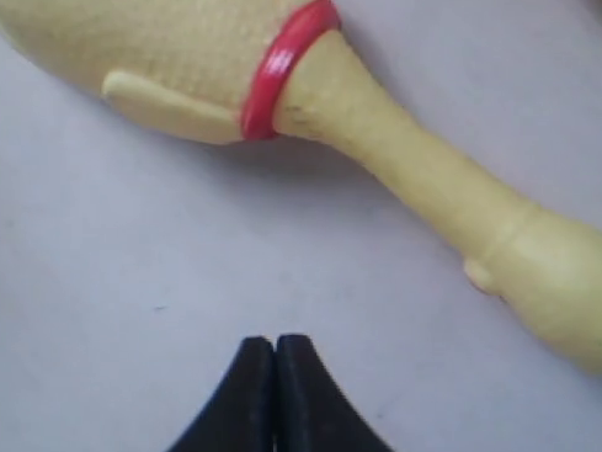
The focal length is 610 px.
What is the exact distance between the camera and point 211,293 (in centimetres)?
24.8

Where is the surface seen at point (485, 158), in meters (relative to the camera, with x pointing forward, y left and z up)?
(0.228, -0.068, 0.025)

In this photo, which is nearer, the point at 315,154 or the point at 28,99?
the point at 315,154

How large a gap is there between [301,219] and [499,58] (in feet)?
0.310

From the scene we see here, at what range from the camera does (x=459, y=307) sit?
23.2cm

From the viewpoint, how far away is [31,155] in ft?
0.853

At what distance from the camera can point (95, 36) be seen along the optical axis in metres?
0.197

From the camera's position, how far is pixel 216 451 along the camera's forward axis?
77mm

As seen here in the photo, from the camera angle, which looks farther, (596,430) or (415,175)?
(596,430)

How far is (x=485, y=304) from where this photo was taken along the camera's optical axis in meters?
0.230

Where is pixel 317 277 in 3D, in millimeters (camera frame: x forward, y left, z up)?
(240, -6, -20)

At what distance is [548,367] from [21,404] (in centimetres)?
21.7

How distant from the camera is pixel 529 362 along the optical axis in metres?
0.228

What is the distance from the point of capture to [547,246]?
18.2cm

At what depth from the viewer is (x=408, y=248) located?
0.768ft

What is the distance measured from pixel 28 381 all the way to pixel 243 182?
0.425 feet

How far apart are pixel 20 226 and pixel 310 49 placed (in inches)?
6.07

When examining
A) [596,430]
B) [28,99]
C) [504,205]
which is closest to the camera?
[504,205]

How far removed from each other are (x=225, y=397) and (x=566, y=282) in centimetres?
12.2

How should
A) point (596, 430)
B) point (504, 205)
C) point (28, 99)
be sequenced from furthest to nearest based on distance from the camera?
point (28, 99)
point (596, 430)
point (504, 205)

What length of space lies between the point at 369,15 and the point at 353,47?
13mm

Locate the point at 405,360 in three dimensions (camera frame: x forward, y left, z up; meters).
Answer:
(0.236, -0.040, -0.051)
